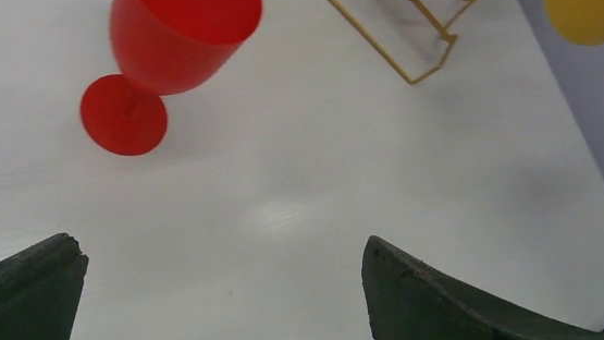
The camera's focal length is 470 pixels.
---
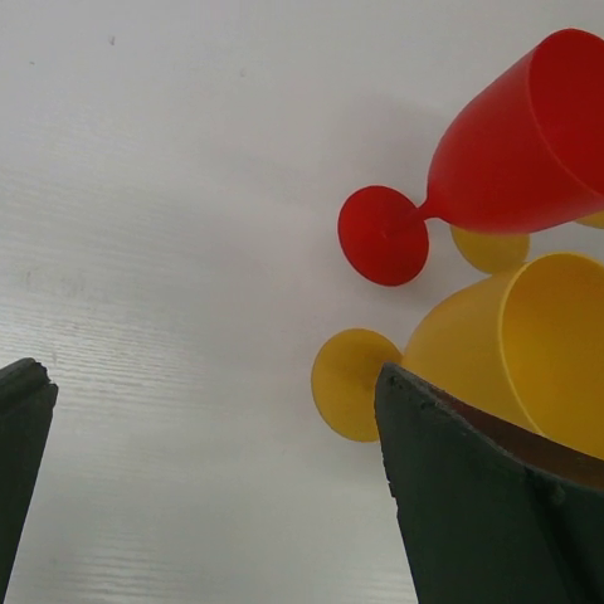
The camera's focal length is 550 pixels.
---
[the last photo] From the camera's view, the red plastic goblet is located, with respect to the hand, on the right.
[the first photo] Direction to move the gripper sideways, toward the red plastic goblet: left.
